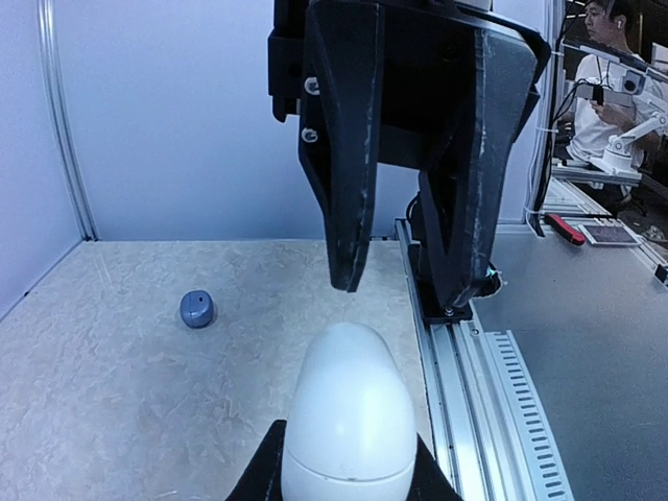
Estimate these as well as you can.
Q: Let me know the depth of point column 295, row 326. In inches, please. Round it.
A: 19 inches
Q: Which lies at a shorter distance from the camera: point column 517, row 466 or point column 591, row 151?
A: Point column 517, row 466
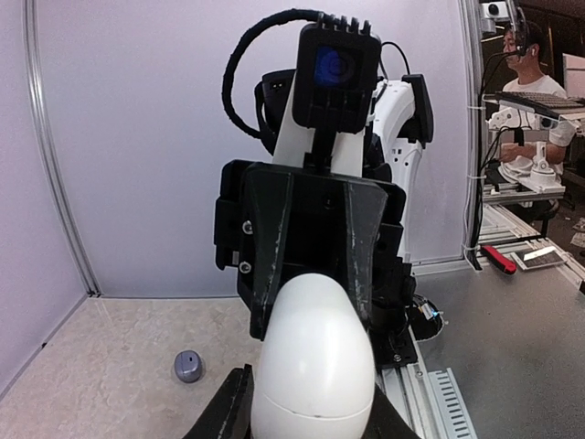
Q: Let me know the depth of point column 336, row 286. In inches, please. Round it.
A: 4 inches
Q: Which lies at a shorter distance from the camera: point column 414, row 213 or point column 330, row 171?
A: Point column 330, row 171
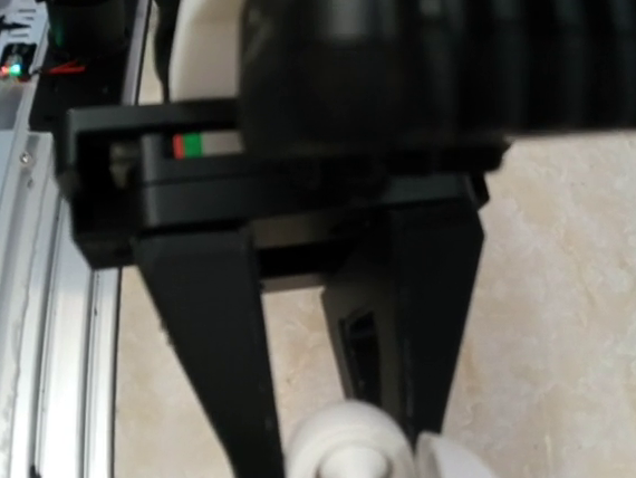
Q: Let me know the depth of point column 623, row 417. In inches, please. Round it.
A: 15 inches
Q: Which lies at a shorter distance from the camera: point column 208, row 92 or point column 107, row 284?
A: Point column 208, row 92
